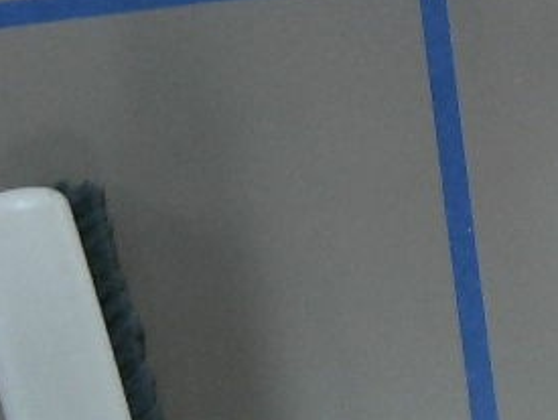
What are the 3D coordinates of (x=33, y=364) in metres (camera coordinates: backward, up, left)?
(-0.310, -0.050, 0.079)

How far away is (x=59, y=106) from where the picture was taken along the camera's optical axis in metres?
0.361

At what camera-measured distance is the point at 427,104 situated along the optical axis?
34.7cm

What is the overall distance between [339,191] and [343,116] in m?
0.028

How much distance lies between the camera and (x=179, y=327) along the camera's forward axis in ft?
1.176

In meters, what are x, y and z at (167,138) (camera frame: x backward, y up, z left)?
(-0.357, 0.027, 0.042)

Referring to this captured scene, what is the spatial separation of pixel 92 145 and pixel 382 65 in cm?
11.3

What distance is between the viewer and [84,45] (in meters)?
0.359

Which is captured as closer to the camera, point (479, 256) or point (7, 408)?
point (7, 408)

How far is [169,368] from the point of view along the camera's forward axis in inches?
14.14

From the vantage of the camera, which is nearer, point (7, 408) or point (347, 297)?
point (7, 408)

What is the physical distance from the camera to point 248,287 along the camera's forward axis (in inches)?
13.98

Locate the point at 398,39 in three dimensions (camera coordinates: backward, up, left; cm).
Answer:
(-34.7, 6.4, -4.5)

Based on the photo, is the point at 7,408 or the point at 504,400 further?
the point at 504,400

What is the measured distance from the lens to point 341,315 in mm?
352

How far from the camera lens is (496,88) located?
34.4cm

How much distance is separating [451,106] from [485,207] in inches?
1.58

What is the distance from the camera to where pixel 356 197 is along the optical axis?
13.79 inches

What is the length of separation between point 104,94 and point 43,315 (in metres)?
0.093

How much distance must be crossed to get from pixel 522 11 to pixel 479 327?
0.391 feet

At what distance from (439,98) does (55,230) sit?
0.475 ft
